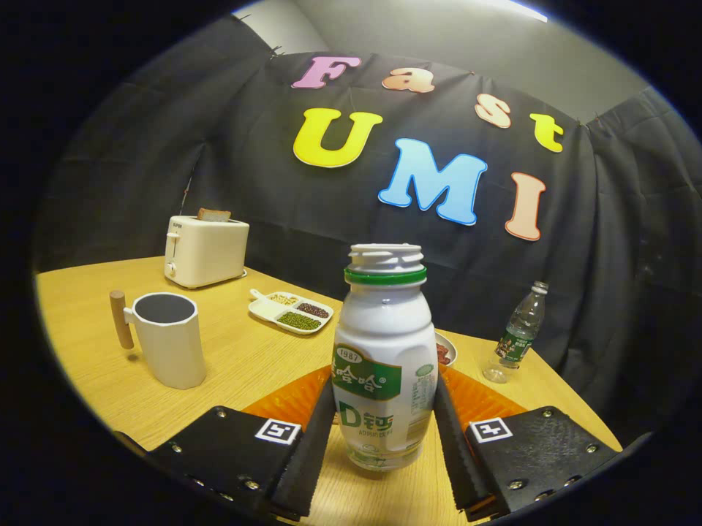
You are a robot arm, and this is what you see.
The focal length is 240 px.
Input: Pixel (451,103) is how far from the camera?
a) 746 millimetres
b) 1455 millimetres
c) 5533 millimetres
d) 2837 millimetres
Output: a) 746 millimetres
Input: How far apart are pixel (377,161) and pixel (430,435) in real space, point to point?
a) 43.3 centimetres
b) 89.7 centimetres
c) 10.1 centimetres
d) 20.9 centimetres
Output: b) 89.7 centimetres
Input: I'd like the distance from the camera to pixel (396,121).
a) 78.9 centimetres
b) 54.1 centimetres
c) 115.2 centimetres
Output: a) 78.9 centimetres
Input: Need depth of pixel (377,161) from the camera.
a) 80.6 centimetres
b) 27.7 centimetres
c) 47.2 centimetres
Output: a) 80.6 centimetres
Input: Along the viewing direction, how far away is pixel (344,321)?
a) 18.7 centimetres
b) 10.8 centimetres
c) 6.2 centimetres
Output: b) 10.8 centimetres
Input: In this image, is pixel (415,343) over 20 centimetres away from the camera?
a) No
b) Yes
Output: a) No
